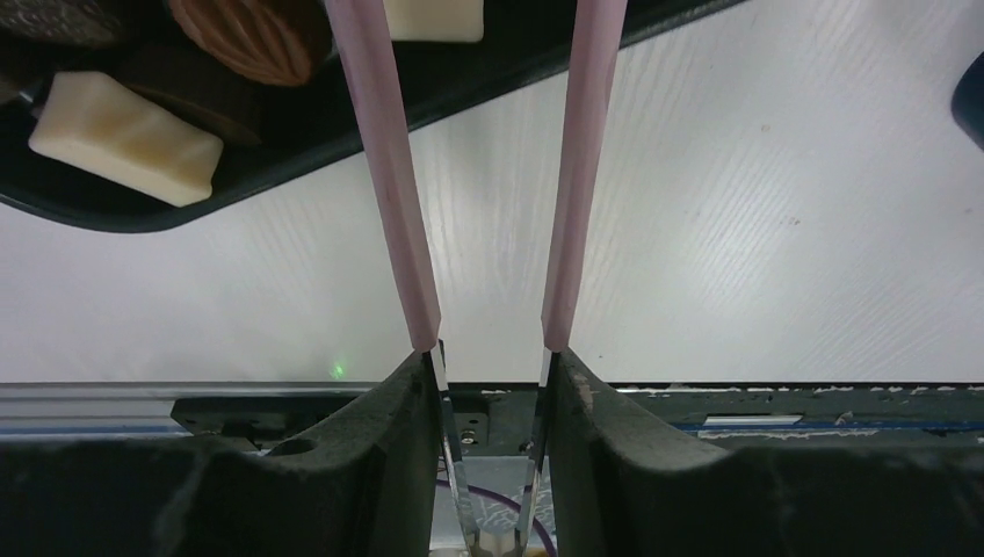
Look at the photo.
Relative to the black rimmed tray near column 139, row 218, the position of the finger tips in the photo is lower.
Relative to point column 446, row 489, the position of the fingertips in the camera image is higher.
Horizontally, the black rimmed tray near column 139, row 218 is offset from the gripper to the left.
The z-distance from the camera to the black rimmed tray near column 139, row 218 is 15.2 centimeters.
